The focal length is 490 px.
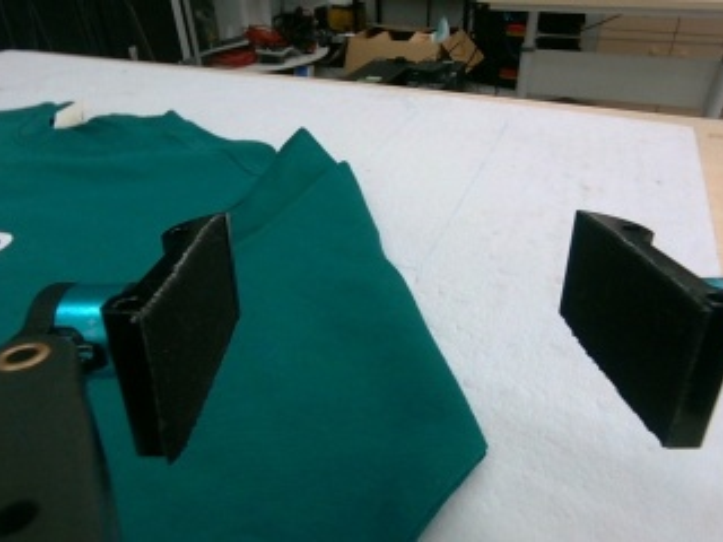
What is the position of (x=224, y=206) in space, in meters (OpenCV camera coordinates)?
(-0.072, -0.034, 0.261)

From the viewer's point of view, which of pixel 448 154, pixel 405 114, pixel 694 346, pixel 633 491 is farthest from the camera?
pixel 405 114

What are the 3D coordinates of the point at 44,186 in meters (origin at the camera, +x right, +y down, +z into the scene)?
(-0.186, -0.050, 0.286)

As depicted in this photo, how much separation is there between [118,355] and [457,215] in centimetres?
20.1

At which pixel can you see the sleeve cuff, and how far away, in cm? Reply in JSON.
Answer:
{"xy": [464, 446], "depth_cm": 13.8}

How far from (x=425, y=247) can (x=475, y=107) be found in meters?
0.206

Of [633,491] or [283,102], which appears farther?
[283,102]

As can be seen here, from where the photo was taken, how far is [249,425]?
14.8 centimetres

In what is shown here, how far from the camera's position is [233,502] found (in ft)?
0.420

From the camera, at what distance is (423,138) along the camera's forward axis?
1.103 feet

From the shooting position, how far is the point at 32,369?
0.064 metres

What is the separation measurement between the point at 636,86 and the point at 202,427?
5.649 feet

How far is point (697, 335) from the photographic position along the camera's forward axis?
0.072 metres

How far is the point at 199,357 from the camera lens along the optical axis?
0.090 meters

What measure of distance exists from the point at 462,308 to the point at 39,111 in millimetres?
380

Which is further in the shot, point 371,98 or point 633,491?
point 371,98

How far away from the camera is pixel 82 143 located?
329mm

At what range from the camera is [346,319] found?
0.597 ft
